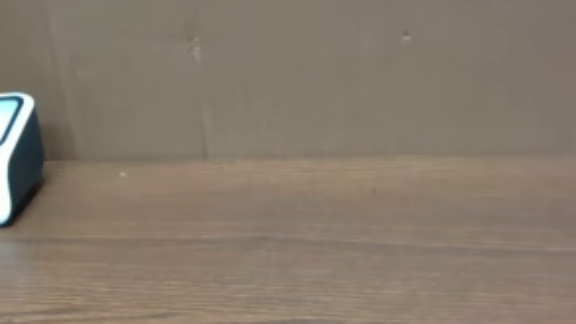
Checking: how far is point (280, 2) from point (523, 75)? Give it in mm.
221 millimeters

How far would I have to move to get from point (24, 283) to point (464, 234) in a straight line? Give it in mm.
330 millimeters

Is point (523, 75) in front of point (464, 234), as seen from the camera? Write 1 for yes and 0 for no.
0

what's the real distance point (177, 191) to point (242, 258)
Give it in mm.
137 millimeters

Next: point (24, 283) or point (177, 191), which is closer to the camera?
point (24, 283)

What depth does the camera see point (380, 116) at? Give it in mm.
617 millimeters

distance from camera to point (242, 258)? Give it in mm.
475 millimeters

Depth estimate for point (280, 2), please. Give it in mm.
585 millimeters

